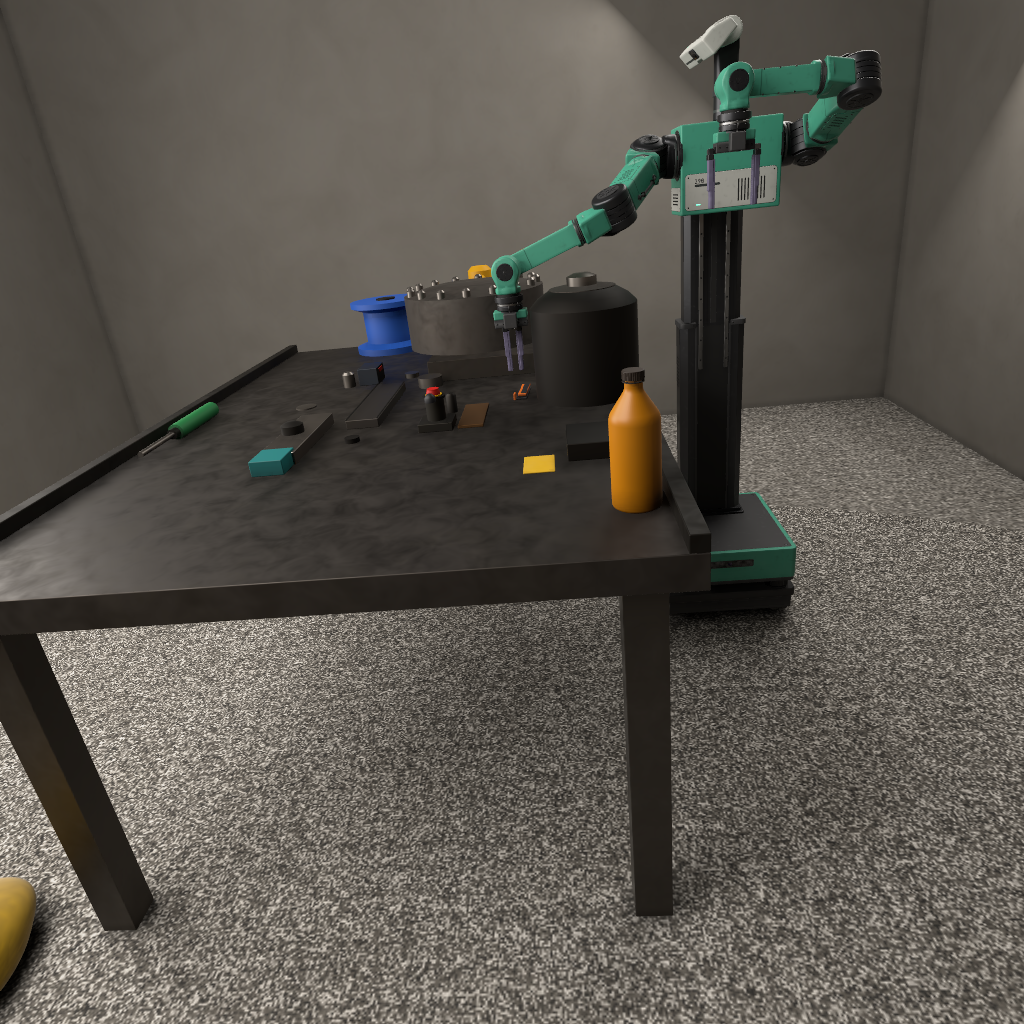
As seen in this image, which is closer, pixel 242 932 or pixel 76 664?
pixel 242 932

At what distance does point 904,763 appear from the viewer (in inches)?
63.83

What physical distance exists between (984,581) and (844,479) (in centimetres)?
91.5

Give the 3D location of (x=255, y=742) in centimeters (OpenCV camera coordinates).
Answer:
(-69.4, 62.4, 191.2)

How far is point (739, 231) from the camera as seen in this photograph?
79.13 inches

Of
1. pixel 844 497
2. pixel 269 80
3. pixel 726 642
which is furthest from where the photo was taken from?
pixel 269 80

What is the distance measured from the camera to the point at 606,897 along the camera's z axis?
139.0cm

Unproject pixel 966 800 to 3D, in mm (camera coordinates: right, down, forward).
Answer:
(973, 618, 1512)

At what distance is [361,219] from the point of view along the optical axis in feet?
12.620

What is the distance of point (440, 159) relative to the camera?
3.709m

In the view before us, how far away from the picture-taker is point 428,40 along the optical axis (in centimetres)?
349.5

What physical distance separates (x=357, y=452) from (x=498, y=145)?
9.144ft

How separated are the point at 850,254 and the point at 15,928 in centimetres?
430.9

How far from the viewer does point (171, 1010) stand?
1273 millimetres

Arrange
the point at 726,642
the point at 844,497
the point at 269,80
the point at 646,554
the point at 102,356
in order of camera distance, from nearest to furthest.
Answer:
the point at 646,554, the point at 726,642, the point at 844,497, the point at 269,80, the point at 102,356

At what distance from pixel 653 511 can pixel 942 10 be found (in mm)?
3591

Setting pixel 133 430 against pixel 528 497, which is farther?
pixel 133 430

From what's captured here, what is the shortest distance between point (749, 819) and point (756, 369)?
121.86 inches

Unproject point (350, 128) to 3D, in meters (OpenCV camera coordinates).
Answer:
(-0.838, -1.991, 3.668)

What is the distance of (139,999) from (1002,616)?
2351 mm

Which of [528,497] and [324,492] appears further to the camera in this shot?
[324,492]

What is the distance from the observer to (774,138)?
174.3 cm

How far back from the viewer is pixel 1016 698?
177.5 cm
